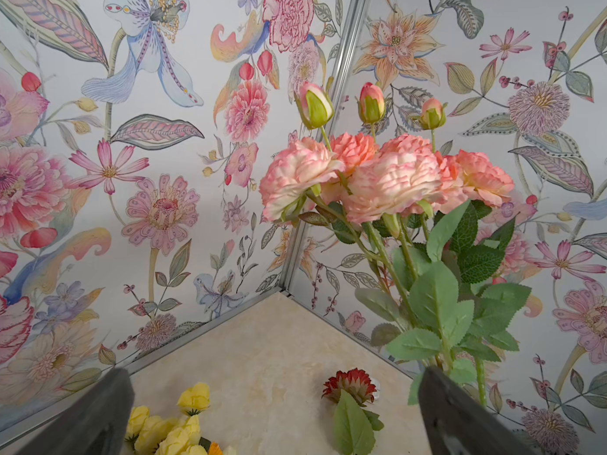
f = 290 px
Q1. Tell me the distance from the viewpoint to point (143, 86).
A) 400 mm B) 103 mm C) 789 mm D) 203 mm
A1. A

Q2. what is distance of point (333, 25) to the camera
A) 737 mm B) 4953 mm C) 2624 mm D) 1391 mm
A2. A

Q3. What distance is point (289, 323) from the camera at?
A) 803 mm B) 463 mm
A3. A

